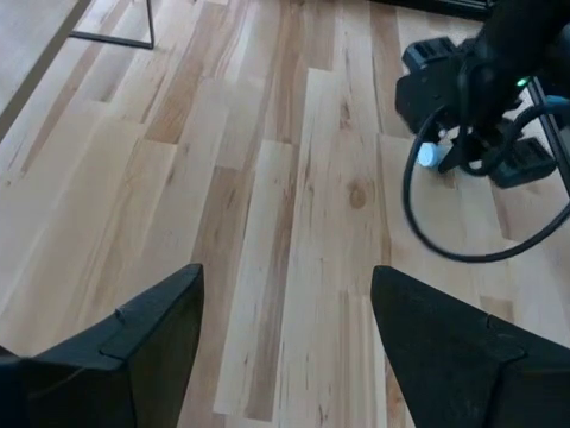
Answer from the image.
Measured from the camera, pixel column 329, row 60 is 0.535 m away.
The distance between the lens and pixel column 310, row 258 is 0.364 m.
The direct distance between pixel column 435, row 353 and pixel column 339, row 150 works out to 0.382 m.
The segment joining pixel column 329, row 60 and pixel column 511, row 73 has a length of 0.267 m.
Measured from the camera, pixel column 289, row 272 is 0.352 m away.
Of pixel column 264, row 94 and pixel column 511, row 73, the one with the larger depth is pixel column 264, row 94.
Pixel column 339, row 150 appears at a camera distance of 0.444 m.
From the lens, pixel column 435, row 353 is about 0.077 m away.
